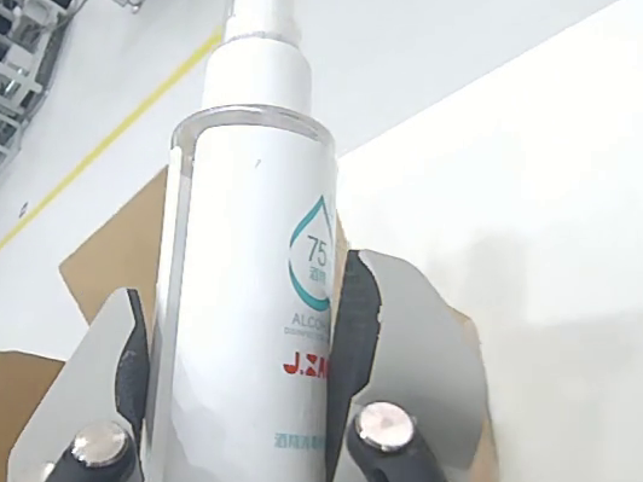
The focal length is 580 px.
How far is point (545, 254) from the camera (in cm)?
43.5
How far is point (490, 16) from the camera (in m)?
1.406
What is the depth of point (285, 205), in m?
0.115
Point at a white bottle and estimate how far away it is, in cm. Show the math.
Location: (245, 273)
Opposite edges: (160, 264), (334, 273)
Apparent size = √((334 − 160)² + (273 − 264)²) = 174 px
True size ≈ 3.5 cm
Distance = focal length × true size ÷ apparent size = 580 × 3.5 ÷ 174 = 11.7 cm
